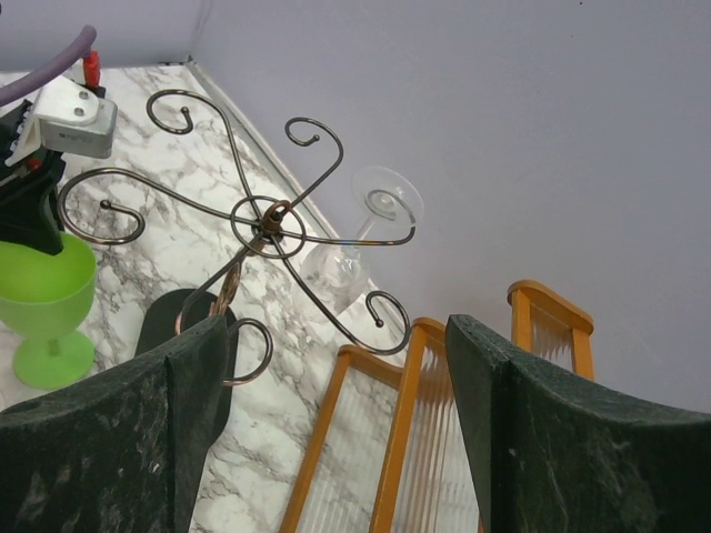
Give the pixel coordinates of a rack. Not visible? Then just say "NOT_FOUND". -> column 267, row 219
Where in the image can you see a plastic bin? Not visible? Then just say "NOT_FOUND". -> NOT_FOUND
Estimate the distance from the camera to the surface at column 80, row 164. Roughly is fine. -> ~25 inches
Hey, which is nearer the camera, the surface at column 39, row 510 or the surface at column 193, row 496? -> the surface at column 39, row 510
